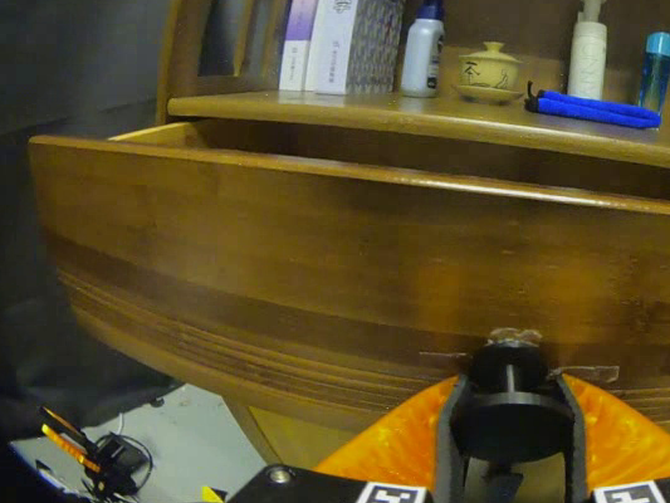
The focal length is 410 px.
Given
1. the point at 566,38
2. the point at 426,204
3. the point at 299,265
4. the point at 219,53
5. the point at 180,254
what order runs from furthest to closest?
the point at 566,38, the point at 219,53, the point at 180,254, the point at 299,265, the point at 426,204

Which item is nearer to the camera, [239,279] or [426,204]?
[426,204]

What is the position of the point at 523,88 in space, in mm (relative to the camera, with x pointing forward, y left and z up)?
(464, -236, 251)

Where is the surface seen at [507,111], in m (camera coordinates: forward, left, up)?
(0.320, -0.145, 0.143)

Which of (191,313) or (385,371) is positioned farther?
(191,313)

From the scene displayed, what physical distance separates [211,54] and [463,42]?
34.9cm

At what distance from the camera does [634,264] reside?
0.365 ft

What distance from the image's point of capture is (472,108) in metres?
0.314

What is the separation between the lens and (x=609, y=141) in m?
0.190

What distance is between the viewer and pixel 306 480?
0.264 ft

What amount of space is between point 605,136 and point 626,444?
0.687ft

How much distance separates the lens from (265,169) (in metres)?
0.144

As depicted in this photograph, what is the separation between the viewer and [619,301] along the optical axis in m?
0.118

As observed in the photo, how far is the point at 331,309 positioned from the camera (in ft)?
0.526

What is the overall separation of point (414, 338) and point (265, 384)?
8.7 cm

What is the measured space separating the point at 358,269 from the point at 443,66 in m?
0.470

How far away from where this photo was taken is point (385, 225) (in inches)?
5.36

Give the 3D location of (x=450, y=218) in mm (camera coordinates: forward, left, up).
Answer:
(127, -37, 12)

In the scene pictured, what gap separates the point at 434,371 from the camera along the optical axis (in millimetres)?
154

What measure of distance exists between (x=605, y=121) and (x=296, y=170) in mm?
340

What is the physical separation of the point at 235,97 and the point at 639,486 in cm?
35.2

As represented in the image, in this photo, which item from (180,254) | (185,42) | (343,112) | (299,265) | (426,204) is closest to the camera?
(426,204)
